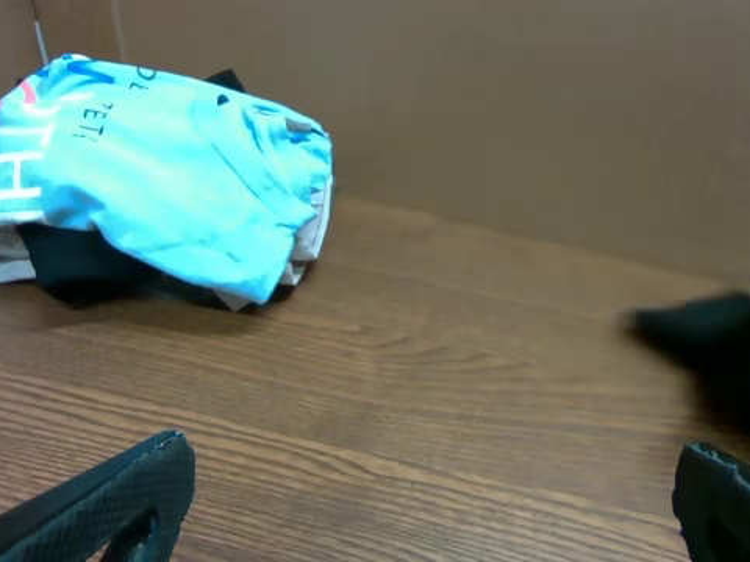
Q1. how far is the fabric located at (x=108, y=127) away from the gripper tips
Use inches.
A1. 14.4

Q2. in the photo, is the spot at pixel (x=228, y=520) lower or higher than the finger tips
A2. lower

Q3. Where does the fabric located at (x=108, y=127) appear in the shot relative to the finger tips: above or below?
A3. above

